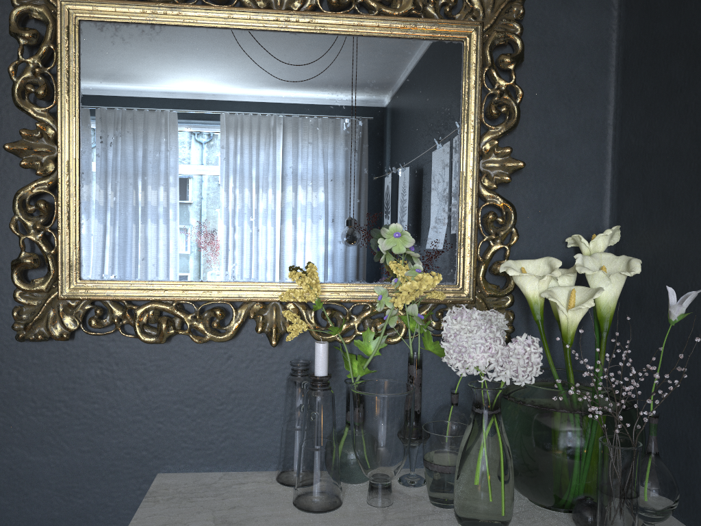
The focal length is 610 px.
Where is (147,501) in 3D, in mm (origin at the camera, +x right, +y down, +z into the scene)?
(-387, 436, 1157)

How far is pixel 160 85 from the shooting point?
1.24 metres

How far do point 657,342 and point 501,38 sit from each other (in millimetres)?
702

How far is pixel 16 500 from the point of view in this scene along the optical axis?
127 centimetres

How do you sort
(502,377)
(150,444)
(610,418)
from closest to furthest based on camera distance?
(502,377) < (610,418) < (150,444)

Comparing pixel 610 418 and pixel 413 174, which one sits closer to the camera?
pixel 610 418

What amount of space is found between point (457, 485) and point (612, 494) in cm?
25

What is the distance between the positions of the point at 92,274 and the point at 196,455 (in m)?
0.44

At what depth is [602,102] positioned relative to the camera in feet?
4.45

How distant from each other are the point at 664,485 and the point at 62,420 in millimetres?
1151

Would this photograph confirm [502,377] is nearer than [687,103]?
Yes

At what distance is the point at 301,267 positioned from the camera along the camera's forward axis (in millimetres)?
1285

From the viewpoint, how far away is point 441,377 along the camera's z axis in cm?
135

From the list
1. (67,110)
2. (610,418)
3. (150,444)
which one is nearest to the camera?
(610,418)

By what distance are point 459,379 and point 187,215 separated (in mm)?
687

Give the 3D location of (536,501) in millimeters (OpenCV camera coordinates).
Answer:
(349, 429, 1140)

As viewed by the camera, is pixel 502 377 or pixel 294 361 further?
pixel 294 361

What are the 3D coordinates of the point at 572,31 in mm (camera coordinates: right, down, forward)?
(490, -533, 1340)

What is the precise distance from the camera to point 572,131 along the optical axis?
1352 mm

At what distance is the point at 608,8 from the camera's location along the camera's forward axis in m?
1.35

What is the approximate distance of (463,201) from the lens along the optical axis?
4.28ft

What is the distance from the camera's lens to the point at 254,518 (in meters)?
1.09

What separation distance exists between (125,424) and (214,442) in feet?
0.62
